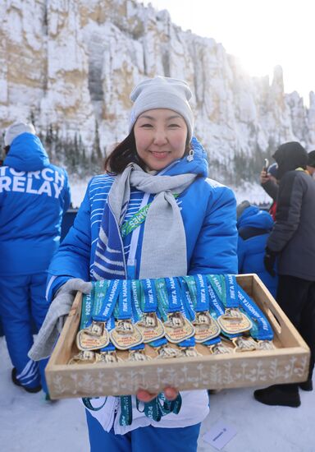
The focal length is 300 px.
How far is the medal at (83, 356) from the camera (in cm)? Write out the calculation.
Edge pixels: (70, 360), (96, 360)
Real size ≈ 5.2 cm
Size in the image = 96 − 70 = 26 px
Depth = focal length × real size / size in the image = 300 × 5.2 / 26 = 60.0 cm
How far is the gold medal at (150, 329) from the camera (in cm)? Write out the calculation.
Edge pixels: (144, 313), (156, 340)
Real size ≈ 6.9 cm
Size in the image = √((156 − 144)² + (340 − 313)²) = 30 px
Depth = focal length × real size / size in the image = 300 × 6.9 / 30 = 69.0 cm
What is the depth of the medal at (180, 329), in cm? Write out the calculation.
Edge pixels: (177, 311), (177, 344)
Real size ≈ 7.3 cm
Size in the image = 344 − 311 = 33 px
Depth = focal length × real size / size in the image = 300 × 7.3 / 33 = 66.4 cm
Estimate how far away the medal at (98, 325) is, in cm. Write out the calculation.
Edge pixels: (107, 282), (94, 351)
Real size ≈ 16.2 cm
Size in the image = √((107 − 94)² + (351 − 282)²) = 70 px
Depth = focal length × real size / size in the image = 300 × 16.2 / 70 = 69.4 cm
